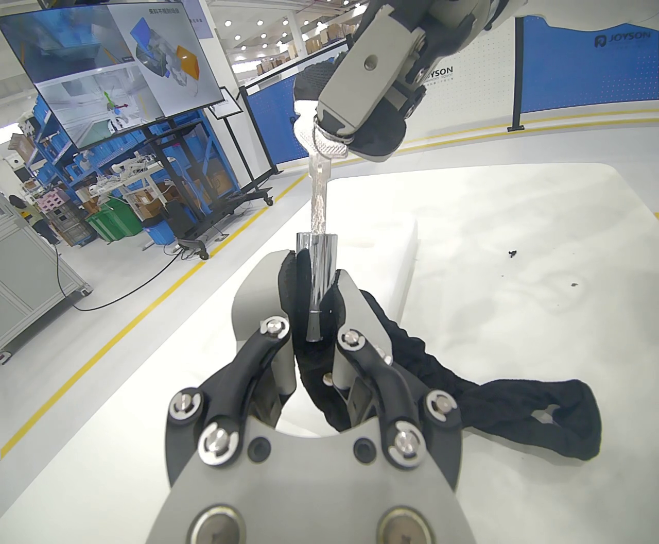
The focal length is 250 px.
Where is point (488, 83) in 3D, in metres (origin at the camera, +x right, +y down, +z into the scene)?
(1.568, -1.757, 2.080)

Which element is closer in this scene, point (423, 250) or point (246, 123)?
point (423, 250)

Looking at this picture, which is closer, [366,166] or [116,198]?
[366,166]

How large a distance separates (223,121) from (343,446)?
144.97 inches

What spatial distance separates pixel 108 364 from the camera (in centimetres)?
135.0

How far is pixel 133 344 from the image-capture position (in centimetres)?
142.8

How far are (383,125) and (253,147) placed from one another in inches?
154.89

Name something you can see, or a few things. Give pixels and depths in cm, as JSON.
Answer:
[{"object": "key", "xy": [320, 196], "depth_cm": 11.4}, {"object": "lock", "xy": [323, 248], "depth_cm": 11.5}]

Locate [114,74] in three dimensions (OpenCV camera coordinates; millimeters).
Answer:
(-1388, -1398, 1544)

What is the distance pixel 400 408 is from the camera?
0.07 m

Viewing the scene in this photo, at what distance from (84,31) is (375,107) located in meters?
2.46

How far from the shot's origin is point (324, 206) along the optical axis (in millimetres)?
115

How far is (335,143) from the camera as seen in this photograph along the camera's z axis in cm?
11.1

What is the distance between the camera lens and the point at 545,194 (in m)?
0.38

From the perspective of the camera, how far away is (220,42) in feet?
9.46

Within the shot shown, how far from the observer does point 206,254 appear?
2.08 metres

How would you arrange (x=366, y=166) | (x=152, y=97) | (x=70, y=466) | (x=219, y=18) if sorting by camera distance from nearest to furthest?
(x=70, y=466) < (x=152, y=97) < (x=366, y=166) < (x=219, y=18)

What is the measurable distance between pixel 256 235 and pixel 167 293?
83.4cm
